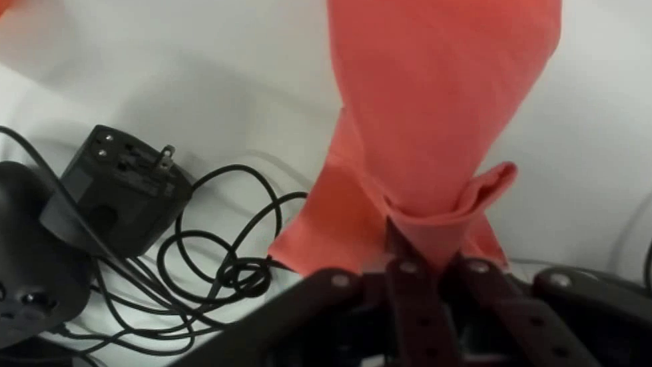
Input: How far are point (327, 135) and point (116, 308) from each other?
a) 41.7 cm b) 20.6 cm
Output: b
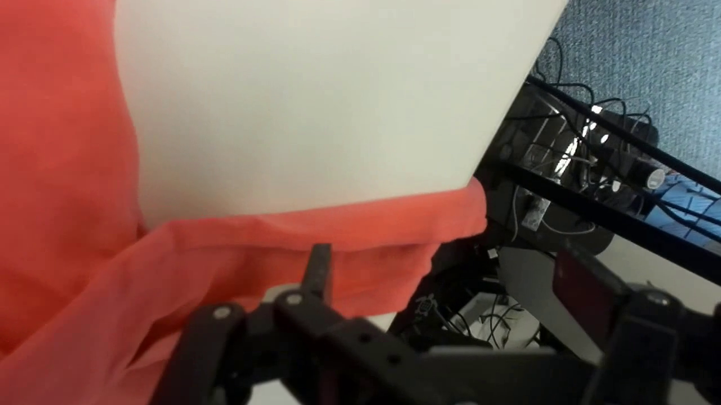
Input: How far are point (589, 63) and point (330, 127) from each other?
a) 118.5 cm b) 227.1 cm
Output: a
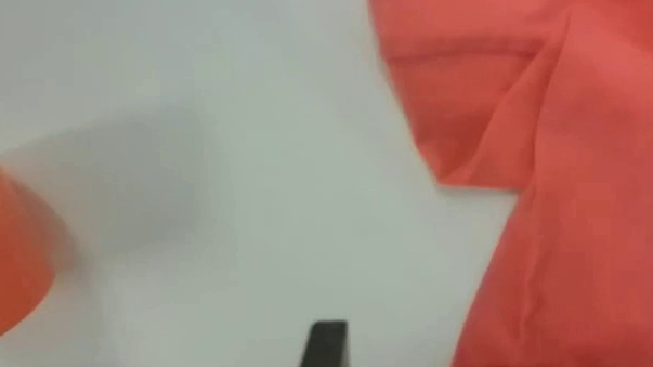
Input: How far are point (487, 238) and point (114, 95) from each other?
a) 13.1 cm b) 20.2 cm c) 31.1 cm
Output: a
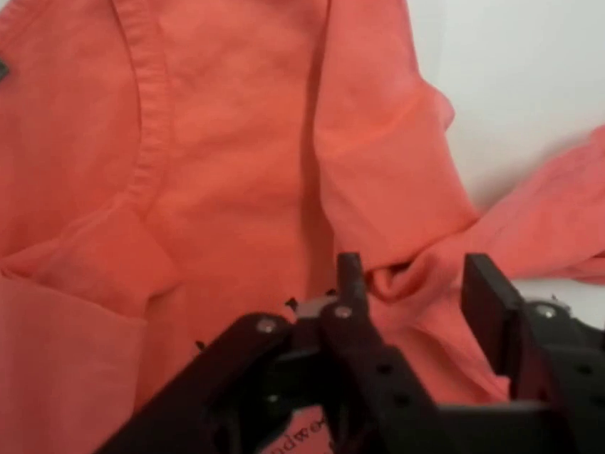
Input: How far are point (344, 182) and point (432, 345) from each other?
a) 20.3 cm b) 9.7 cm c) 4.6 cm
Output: b
